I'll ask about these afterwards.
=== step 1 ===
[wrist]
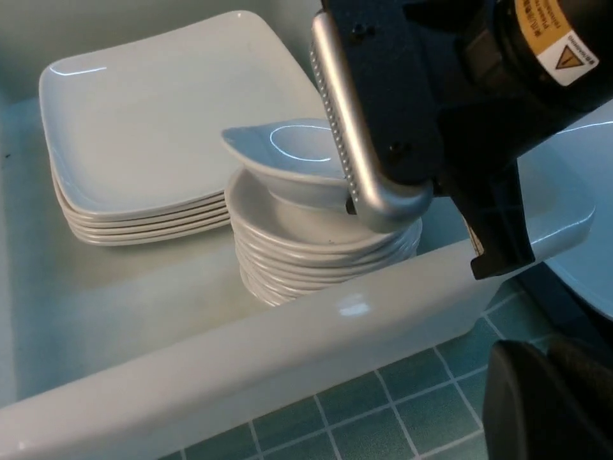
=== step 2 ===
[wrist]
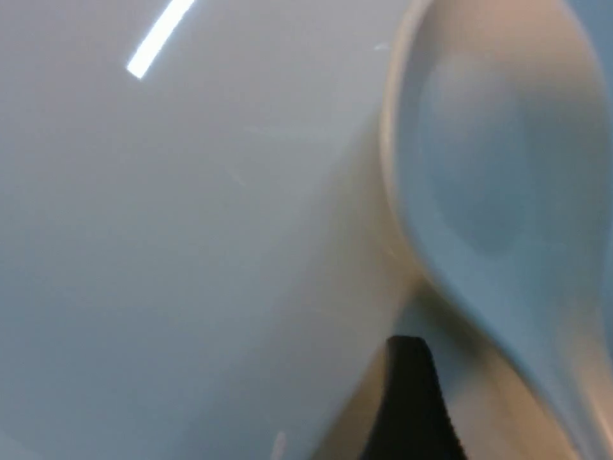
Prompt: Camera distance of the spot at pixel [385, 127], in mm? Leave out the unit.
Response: 109

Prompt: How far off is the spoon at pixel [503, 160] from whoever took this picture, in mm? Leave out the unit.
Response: 119

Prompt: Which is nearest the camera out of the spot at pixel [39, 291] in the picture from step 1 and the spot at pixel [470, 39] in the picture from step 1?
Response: spot at pixel [470, 39] in the picture from step 1

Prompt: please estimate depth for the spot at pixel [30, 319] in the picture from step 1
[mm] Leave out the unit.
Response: 462

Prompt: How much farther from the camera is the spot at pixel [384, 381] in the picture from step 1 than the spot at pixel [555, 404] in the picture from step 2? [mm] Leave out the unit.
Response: 301

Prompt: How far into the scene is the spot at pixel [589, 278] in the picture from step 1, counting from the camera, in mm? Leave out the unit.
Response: 450

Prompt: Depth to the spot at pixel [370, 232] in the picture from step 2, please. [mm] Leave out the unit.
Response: 110

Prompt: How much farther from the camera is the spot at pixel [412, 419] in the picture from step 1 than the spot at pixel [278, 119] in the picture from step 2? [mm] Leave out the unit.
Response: 292

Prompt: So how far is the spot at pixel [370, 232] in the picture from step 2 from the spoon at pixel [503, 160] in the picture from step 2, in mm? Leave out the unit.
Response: 33

